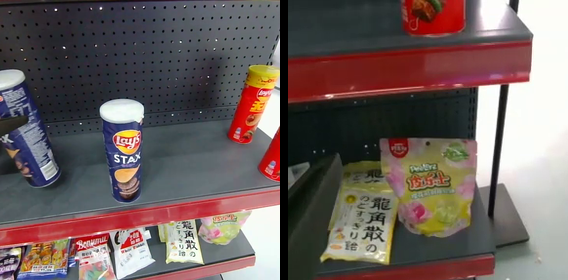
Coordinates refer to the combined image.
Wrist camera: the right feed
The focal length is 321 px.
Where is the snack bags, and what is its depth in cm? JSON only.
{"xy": [428, 185], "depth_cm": 58.8}
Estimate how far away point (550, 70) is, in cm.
198.8
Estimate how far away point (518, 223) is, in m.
1.265
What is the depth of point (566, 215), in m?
1.314
